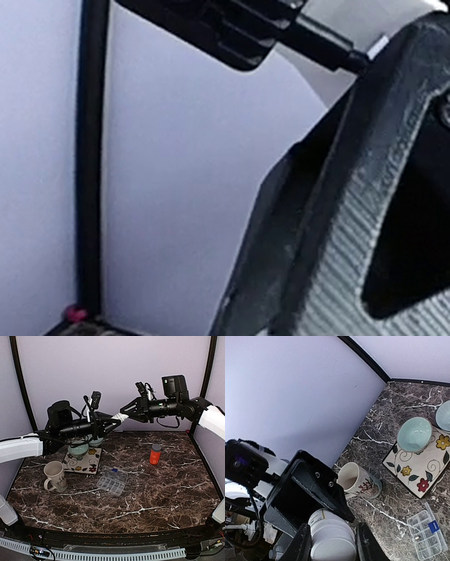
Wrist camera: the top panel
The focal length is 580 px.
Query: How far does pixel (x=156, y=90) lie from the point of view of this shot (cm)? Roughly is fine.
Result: I'd say 76 centimetres.
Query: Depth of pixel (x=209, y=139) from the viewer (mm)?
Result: Estimated at 742 millimetres.
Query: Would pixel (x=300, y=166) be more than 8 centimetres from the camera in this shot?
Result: yes
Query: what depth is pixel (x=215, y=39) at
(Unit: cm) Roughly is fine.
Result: Roughly 15 centimetres from the viewpoint.
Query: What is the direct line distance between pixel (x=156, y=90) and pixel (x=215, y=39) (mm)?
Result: About 617 millimetres, straight-line.
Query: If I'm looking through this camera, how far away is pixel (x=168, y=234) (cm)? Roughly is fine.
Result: Pixel (x=168, y=234) sits about 79 centimetres away.
